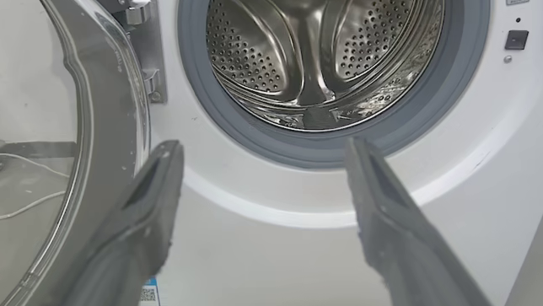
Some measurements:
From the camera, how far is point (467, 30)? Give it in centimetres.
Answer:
45.0 centimeters
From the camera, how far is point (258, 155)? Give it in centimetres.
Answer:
52.6 centimeters
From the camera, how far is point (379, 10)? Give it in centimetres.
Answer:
78.6 centimeters
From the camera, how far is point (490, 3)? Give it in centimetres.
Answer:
43.7 centimeters
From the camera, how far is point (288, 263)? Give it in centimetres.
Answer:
58.9 centimeters
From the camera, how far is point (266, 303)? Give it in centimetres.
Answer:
62.9 centimeters
